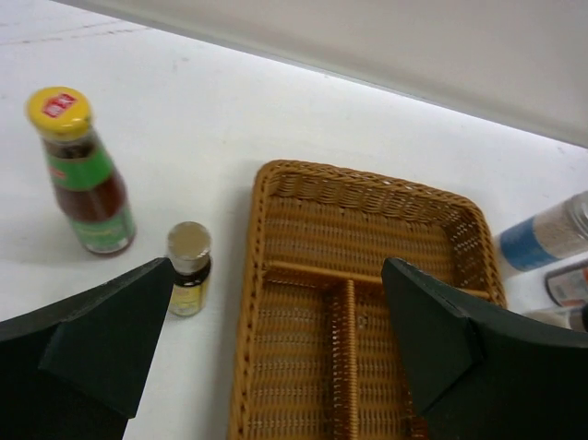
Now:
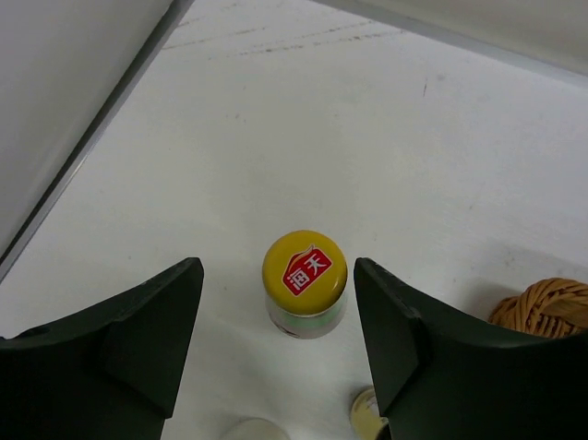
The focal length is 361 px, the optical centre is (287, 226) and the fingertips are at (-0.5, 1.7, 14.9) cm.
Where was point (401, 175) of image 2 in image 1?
[168, 126]
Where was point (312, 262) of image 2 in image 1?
[63, 100]
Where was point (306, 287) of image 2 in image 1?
[60, 114]
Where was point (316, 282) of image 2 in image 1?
[69, 111]
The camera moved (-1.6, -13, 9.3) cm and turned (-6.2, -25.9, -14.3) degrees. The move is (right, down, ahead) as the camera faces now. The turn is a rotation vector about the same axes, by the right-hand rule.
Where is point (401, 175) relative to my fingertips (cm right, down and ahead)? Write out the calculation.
In image 1: (168, 126)
Lens distortion: small
Corrected for the turn = (168, 126) rotated by (6.2, 25.9, 14.3) degrees = (366, 79)
Shift in y = 79 − 175 = -96 px
Pixels from centre = 79 − 226 = -147 px
Depth = (focal length × move down − pixels from centre × move ahead) / shift = (361 × (-13) − (-147) × 9.3) / (-96) = (-4693 − (-1367.1)) / (-96) = -3325.9 / (-96) = 34.6 cm
Right of the camera = (x − centre x) × depth / focal length = (401 − 287) × 34.6 / 361 = 10.9 cm
Down from the camera = (y − centre y) × depth / focal length = (175 − 226) × 34.6 / 361 = -4.9 cm
From the fingertips = (right, down, depth) − fingertips = (10.9, -4.9, 34.6) − (-0.5, 1.7, 14.9) = (11.4, -6.6, 19.7) cm
Between the fingers? no
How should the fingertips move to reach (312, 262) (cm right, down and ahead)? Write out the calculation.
In image 1: (63, 100)
Lens distortion: small
Corrected for the turn = (63, 100) rotated by (6.2, 25.9, 14.3) degrees = (280, 46)
Shift in y = 46 − 262 = -216 px
Pixels from centre = 46 − 226 = -180 px
Depth = (focal length × move down − pixels from centre × move ahead) / shift = (361 × (-13) − (-180) × 9.3) / (-216) = (-4693 − (-1674)) / (-216) = -3019 / (-216) = 14.0 cm
Right of the camera = (x − centre x) × depth / focal length = (312 − 287) × 14.0 / 361 = 1.0 cm
Down from the camera = (y − centre y) × depth / focal length = (262 − 226) × 14.0 / 361 = 1.4 cm
From the fingertips = (right, down, depth) − fingertips = (1.0, 1.4, 14.0) − (-0.5, 1.7, 14.9) = (1.5, -0.3, -0.9) cm
Between the fingers? yes
